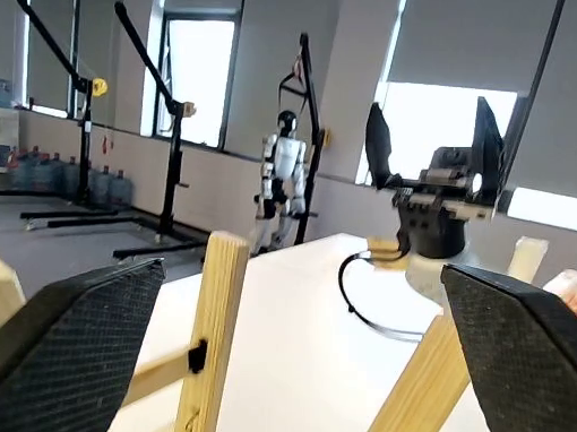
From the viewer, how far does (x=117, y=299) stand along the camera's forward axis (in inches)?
3.02

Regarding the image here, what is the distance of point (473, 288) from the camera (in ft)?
0.255

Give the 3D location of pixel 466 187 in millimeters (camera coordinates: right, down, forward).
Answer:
(146, -24, 275)

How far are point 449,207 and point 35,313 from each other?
285 mm

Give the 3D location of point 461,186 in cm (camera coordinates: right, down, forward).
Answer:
(14.4, -2.5, 28.0)

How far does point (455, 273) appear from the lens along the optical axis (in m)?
0.087

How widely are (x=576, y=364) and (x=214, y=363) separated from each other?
0.840 ft

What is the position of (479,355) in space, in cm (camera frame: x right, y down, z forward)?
(4.3, 3.2, 7.3)

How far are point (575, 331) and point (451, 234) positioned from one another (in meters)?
0.264

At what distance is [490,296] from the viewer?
0.230 feet

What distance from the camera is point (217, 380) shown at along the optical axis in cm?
27.3

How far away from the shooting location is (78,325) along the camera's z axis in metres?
0.064

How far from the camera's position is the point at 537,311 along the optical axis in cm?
5.8

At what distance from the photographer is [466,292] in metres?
0.081

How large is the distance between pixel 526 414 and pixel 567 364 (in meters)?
0.014

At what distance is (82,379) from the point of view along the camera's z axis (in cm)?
6.5

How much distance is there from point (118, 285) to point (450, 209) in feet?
0.881
